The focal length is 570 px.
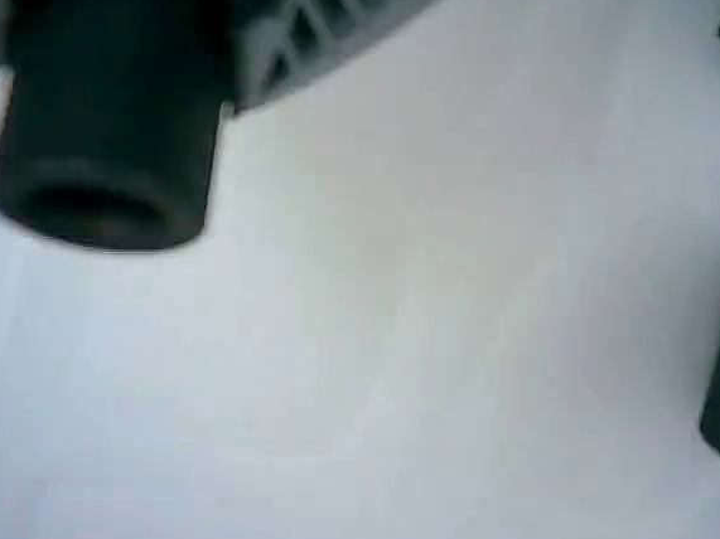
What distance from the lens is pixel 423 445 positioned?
0.699 feet

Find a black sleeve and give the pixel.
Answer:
(100,176)

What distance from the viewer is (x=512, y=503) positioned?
0.207 meters

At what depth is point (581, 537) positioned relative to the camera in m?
0.205

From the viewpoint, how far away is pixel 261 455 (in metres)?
0.204

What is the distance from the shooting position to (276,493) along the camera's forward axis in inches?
7.81

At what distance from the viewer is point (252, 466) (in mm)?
202

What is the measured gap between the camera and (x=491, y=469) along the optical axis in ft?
0.696
